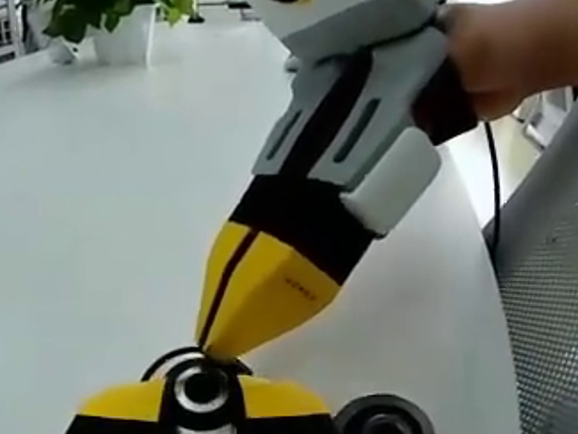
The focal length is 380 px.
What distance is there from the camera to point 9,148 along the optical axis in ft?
1.03

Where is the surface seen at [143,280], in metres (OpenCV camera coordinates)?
(-0.077, 0.034, 0.188)

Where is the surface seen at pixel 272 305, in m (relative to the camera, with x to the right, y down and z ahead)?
(-0.004, 0.027, 0.113)

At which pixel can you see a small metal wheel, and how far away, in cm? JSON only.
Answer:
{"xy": [198, 397], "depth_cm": 12.3}

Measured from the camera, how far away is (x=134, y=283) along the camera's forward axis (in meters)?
0.18

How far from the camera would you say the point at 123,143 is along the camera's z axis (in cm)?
33.6

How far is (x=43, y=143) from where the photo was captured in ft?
1.09

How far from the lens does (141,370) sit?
0.14 meters

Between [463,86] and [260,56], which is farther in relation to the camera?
[260,56]

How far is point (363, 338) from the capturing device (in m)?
0.17

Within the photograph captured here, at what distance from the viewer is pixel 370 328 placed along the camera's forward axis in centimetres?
17.8

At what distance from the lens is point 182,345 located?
15.7cm

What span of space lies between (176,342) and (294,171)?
9.2 cm

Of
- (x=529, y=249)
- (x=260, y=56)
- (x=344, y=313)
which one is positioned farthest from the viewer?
(x=260, y=56)

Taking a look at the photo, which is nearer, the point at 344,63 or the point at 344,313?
the point at 344,63

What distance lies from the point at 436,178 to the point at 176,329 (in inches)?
10.28

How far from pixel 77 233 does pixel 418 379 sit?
0.703ft

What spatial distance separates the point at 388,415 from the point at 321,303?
0.171 feet
